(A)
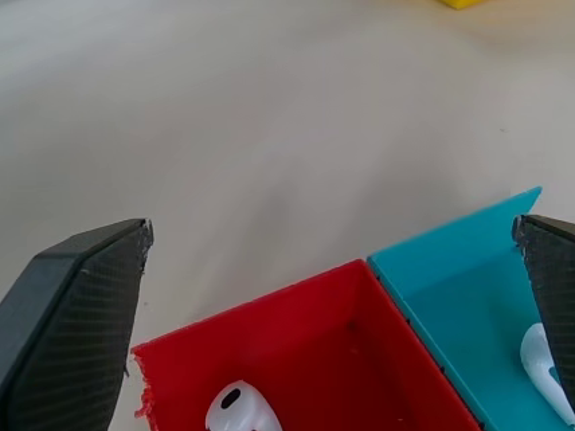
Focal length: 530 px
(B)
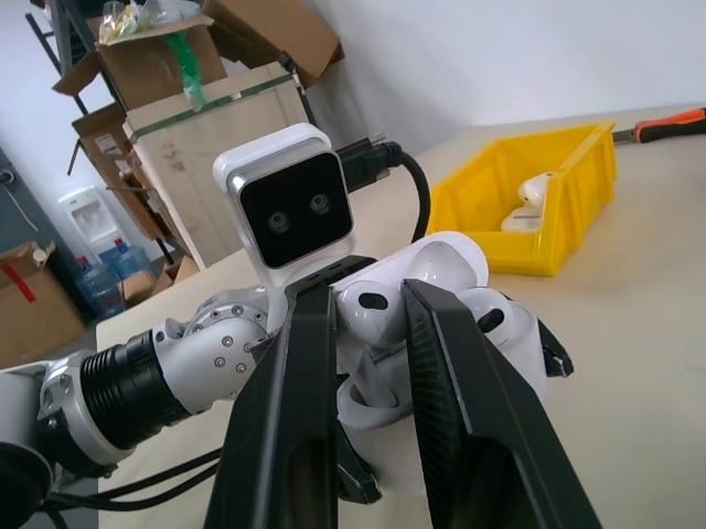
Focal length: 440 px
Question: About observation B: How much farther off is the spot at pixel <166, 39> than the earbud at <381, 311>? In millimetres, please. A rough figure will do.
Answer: Approx. 887 mm.

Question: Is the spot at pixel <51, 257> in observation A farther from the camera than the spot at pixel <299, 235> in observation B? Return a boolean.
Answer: False

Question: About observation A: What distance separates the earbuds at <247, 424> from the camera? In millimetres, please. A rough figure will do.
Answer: Approx. 155 mm.

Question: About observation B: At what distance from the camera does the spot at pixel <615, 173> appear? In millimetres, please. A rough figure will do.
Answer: Approx. 410 mm.

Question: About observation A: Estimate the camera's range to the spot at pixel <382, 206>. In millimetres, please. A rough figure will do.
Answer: Approx. 235 mm.

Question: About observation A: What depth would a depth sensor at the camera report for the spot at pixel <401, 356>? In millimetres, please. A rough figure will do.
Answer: Approx. 159 mm.

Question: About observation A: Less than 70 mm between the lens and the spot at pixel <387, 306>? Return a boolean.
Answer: False

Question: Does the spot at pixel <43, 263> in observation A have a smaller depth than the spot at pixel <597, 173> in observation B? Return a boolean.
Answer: True

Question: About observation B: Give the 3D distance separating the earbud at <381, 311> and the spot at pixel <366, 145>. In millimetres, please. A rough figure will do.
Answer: Approx. 115 mm.

